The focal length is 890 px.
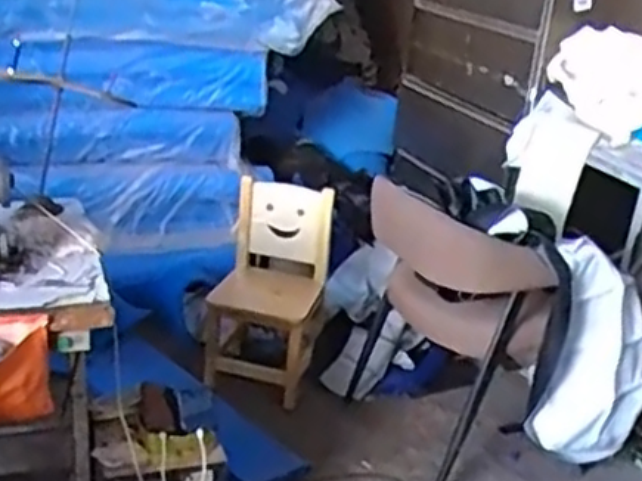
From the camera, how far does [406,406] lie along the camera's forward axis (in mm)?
2931

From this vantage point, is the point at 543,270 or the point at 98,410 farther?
the point at 543,270

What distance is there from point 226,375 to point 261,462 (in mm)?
499

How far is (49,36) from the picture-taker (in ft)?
9.039

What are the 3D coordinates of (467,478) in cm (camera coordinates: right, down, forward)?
(40.0, 65.7, 247.7)

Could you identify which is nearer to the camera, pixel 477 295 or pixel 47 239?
pixel 47 239

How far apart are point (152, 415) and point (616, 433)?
1.252 metres

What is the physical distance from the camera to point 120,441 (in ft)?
6.202

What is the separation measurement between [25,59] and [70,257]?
1.133 meters

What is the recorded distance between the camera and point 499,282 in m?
2.224

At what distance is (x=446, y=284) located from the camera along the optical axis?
227.7 centimetres

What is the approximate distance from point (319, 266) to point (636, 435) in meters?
1.056

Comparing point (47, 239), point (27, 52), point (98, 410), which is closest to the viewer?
point (47, 239)

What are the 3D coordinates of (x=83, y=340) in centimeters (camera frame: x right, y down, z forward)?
(-41.5, 17.4, 152.0)

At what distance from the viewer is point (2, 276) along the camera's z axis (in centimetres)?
151.5

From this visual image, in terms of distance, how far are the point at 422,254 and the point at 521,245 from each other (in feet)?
0.870

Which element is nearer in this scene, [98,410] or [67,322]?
[67,322]

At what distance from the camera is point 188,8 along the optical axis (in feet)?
9.360

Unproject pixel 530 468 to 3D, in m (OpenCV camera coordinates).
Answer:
(0.587, 0.643, 2.551)

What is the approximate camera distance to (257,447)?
2307 millimetres

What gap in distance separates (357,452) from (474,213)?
2.858 feet

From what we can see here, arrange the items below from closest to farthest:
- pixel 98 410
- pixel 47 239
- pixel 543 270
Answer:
pixel 47 239, pixel 98 410, pixel 543 270

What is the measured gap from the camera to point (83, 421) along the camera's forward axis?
76.72 inches
